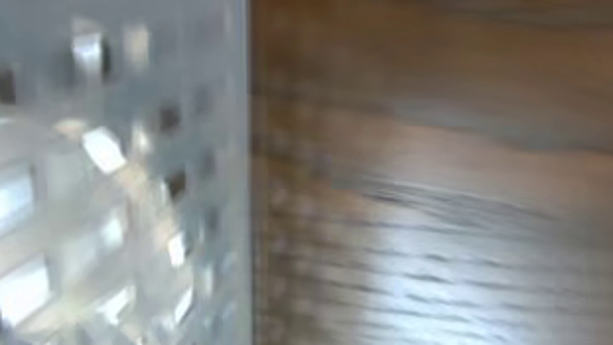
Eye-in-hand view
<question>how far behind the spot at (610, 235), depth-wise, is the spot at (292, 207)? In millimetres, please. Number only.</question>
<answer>29</answer>
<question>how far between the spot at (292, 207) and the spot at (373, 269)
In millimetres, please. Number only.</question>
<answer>26</answer>
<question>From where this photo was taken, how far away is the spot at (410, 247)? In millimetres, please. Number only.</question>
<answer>156</answer>
